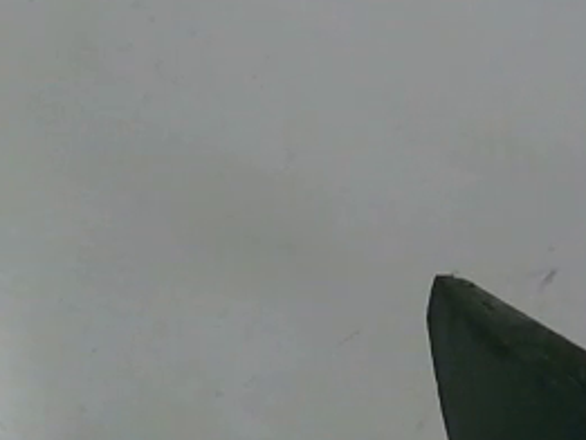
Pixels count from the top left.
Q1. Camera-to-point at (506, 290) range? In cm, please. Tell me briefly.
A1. 34.7 centimetres.

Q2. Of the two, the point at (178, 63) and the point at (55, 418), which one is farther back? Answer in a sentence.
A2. The point at (178, 63) is more distant.

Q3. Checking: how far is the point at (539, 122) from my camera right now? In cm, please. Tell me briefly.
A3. Roughly 37.3 centimetres from the viewpoint.

